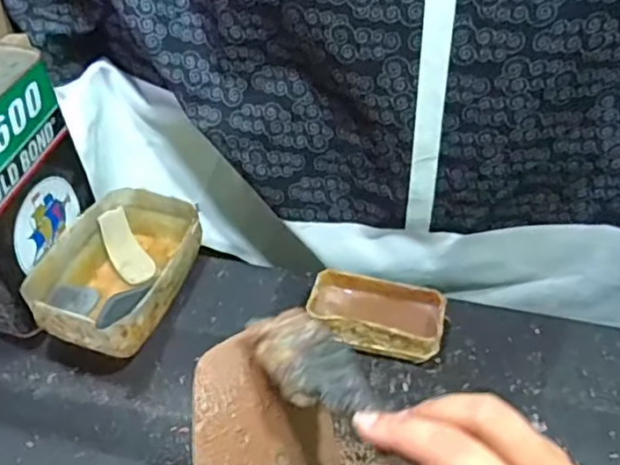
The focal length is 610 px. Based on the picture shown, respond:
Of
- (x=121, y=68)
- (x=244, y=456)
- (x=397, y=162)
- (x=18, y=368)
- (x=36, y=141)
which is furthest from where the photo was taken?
(x=121, y=68)

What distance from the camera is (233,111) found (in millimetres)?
749

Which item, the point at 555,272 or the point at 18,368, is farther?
the point at 555,272

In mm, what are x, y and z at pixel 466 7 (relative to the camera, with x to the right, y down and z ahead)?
(150, -217, 601)

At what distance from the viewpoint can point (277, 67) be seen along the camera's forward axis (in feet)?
2.33

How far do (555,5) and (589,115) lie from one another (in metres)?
0.15

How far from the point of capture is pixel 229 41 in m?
0.70

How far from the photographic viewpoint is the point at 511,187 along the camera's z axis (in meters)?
0.73

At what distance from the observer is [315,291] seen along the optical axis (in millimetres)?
593

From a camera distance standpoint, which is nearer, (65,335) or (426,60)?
(65,335)

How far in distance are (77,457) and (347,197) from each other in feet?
1.41

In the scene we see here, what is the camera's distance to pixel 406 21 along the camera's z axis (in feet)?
2.00

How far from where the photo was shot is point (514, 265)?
84.7 centimetres

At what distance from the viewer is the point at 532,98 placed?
0.65 meters

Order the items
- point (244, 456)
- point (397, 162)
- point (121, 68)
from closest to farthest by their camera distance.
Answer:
point (244, 456) < point (397, 162) < point (121, 68)

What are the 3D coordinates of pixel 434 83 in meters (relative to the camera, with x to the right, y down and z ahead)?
(0.129, -0.155, 0.650)

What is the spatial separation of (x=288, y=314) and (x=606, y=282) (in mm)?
661

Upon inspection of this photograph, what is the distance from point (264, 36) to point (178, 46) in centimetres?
11.1

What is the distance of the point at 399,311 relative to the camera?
61.9 centimetres

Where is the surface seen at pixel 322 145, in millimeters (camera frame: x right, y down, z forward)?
(14, -106, 749)

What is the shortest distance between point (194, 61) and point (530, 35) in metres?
0.38

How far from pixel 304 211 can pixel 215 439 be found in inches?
20.01

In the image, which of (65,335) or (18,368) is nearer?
(65,335)
